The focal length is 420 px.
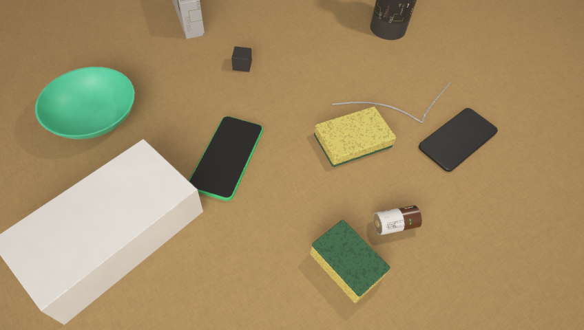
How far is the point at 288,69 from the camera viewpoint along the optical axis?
0.792m

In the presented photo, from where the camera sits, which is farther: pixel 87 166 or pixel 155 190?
pixel 87 166

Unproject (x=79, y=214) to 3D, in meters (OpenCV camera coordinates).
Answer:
(-0.271, 0.063, 0.531)

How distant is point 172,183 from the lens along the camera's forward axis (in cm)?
56.3

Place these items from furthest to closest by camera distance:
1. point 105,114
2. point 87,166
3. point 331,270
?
point 105,114
point 87,166
point 331,270

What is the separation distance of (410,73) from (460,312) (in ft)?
1.478

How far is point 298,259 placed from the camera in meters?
0.582

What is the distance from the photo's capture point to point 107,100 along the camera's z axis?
0.721 metres

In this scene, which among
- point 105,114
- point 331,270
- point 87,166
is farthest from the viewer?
point 105,114

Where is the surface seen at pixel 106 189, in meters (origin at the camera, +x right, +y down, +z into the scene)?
(-0.247, 0.032, 0.553)

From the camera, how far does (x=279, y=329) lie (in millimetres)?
529

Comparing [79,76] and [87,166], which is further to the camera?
[79,76]

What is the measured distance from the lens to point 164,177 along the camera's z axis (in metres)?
0.568

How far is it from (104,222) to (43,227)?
0.238 feet

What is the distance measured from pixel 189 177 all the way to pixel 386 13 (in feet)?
1.617

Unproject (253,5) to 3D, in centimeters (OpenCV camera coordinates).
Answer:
(-8.4, -34.5, 89.8)

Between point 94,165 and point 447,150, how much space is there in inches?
22.43

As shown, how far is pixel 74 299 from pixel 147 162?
193mm

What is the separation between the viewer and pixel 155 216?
1.755ft

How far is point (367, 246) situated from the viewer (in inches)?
22.06

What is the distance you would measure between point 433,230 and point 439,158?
13.0 centimetres

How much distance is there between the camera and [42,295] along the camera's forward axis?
0.473 metres

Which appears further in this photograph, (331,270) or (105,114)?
(105,114)
